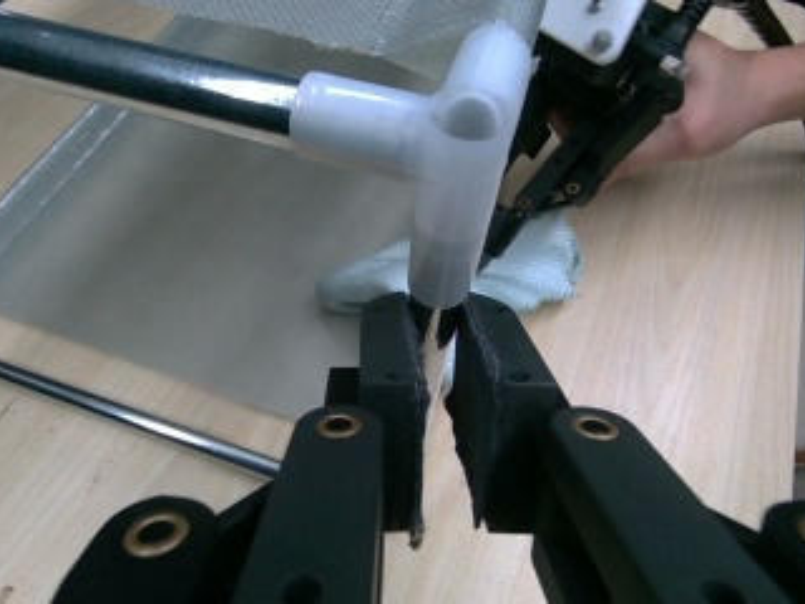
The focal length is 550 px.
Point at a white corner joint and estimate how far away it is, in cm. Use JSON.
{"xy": [431, 142], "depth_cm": 7.6}
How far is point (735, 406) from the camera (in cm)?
27.1
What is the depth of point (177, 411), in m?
0.258
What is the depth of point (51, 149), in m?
0.344
